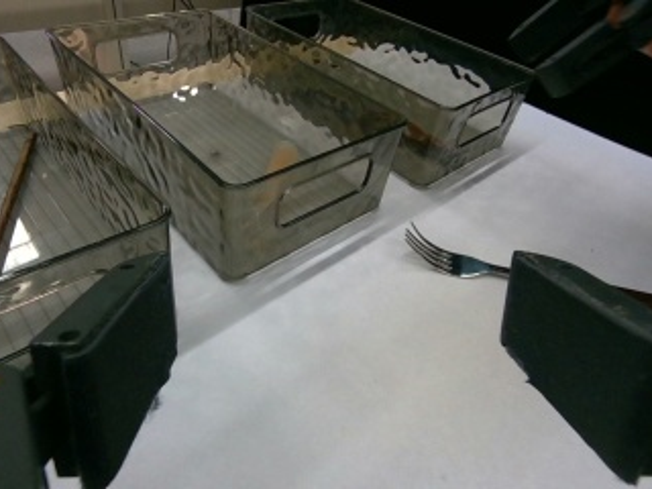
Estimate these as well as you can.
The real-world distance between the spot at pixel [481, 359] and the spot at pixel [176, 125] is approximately thirty-two centimetres.
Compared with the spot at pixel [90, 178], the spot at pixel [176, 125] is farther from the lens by twelve centimetres.
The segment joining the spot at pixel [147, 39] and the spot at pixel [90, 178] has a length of twenty centimetres.
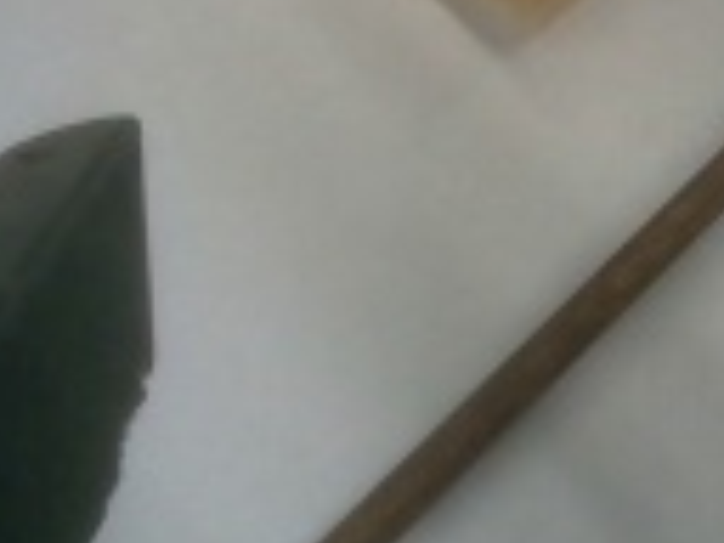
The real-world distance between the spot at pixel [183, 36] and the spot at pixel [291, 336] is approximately five centimetres.
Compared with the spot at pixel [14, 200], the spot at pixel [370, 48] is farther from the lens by nine centimetres.
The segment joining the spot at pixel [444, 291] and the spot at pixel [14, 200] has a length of nine centimetres.
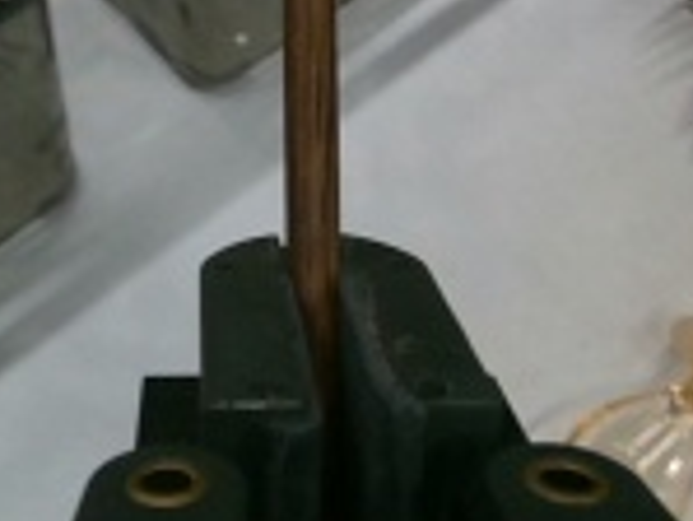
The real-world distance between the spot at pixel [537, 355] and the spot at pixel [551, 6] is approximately ten centimetres.
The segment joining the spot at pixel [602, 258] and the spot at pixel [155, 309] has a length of ten centimetres.
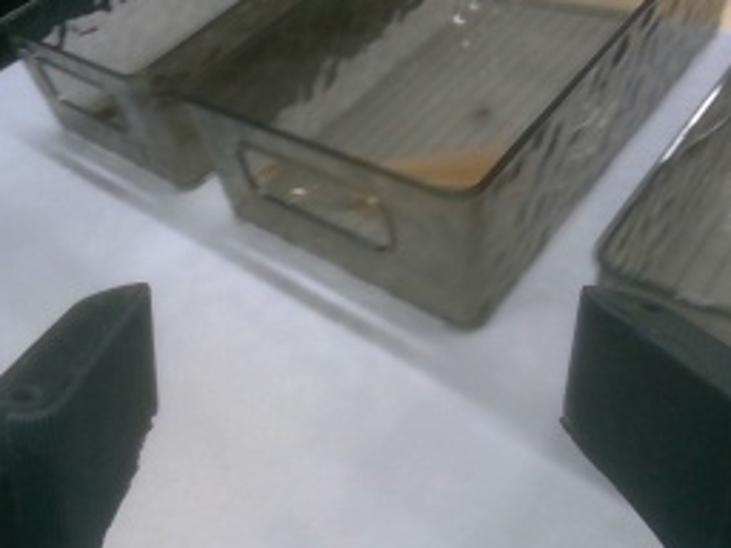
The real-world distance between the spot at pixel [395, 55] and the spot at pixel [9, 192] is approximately twenty-six centimetres.
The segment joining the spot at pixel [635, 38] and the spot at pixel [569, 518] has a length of nineteen centimetres.
